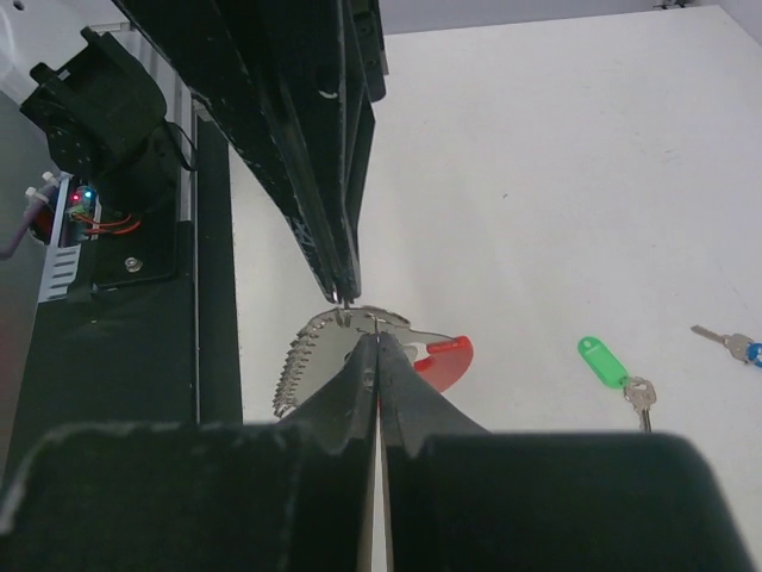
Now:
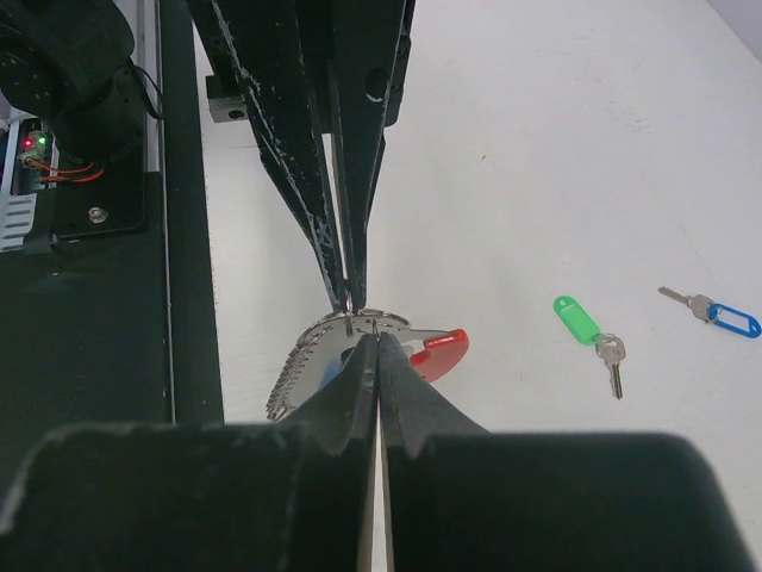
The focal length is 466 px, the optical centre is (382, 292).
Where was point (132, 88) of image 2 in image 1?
[167, 144]
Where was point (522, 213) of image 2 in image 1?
[544, 252]
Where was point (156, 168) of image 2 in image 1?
[188, 217]
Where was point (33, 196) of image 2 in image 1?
[78, 247]
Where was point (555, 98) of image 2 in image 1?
[578, 132]
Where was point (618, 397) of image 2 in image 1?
hidden
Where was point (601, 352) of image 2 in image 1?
[630, 395]
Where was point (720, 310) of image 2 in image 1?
[760, 350]
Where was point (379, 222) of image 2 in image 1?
[399, 264]
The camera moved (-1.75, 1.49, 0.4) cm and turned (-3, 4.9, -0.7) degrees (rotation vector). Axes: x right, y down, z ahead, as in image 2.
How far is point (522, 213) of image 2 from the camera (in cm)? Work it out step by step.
In image 1: (544, 252)
Lens distortion: small
Without the rotation = (544, 252) rotated by (3, -4.9, 0.7) degrees = (502, 230)
Shift in x = 502 - 522 = -20 px
Pixels from centre = 502 - 382 = 120 px
Depth = (focal length × move right - pixels from centre × move ahead) / shift = (466 × (-1.75) - 120 × 0.4) / (-20) = (-815.5 - 48) / (-20) = -863.5 / (-20) = 43.2 cm
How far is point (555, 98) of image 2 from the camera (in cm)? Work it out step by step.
In image 1: (578, 132)
Lens distortion: small
Without the rotation = (578, 132) rotated by (3, -4.9, 0.7) degrees = (538, 112)
Shift in x = 538 - 555 = -17 px
Pixels from centre = 538 - 382 = 156 px
Depth = (focal length × move right - pixels from centre × move ahead) / shift = (466 × (-1.75) - 156 × 0.4) / (-17) = (-815.5 - 62.4) / (-17) = -877.9 / (-17) = 51.6 cm
